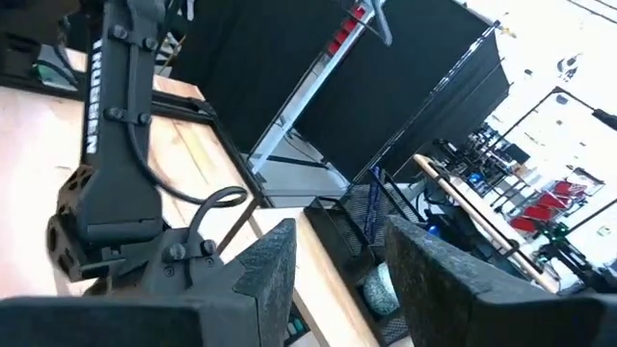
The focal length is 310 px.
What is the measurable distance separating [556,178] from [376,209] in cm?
382.1

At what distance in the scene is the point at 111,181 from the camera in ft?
0.78

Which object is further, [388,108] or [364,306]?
[388,108]

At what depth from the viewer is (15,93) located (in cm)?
48.8

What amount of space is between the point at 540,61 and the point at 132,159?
4.11 meters

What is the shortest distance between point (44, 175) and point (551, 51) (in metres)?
4.18

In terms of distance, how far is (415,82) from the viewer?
2670mm

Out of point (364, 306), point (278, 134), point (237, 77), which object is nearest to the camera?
point (364, 306)

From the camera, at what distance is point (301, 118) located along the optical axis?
320.1 centimetres

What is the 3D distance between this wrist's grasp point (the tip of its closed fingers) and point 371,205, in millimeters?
357

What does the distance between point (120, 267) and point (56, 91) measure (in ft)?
1.58

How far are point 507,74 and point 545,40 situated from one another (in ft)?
1.54

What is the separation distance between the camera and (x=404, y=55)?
105.48 inches

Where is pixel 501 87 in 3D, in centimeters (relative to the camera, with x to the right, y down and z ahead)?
(209.4, -95.4, 336.2)

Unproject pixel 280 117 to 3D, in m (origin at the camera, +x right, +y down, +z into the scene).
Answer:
(-0.197, -0.384, 2.076)

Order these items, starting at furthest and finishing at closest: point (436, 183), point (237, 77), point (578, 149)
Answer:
point (578, 149) > point (436, 183) > point (237, 77)

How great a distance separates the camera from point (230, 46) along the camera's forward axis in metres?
1.58

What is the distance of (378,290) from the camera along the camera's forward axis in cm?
37.2

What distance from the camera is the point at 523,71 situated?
331.3 cm

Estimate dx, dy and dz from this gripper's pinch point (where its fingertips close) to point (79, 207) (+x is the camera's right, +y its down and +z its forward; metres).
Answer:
(-0.176, 0.005, 0.112)

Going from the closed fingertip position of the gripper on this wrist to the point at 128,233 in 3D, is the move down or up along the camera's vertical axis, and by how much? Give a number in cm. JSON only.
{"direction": "down", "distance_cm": 2.8}

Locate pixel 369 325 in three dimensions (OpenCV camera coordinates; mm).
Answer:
(70, 174, 359)

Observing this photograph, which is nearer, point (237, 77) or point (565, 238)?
point (237, 77)

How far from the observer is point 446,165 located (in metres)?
2.75

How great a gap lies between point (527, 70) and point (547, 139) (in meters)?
0.76

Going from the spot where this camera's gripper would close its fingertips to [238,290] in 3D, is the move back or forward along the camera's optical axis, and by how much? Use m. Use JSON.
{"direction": "back", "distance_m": 0.051}

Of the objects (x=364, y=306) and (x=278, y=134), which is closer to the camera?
(x=364, y=306)
